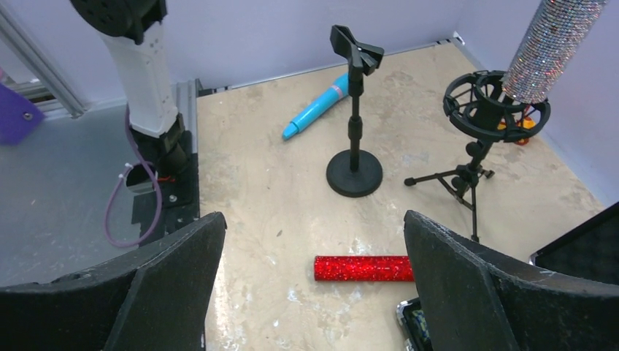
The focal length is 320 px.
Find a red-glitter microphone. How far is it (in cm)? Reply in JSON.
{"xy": [336, 268], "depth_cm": 48.5}
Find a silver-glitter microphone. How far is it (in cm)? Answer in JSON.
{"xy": [566, 17], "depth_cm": 23.0}
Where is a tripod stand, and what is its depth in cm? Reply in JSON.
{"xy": [476, 116], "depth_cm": 31.9}
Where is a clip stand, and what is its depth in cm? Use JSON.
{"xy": [353, 168], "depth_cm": 60.5}
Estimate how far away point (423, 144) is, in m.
0.661
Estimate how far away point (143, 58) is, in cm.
40.9
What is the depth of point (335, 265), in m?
0.486
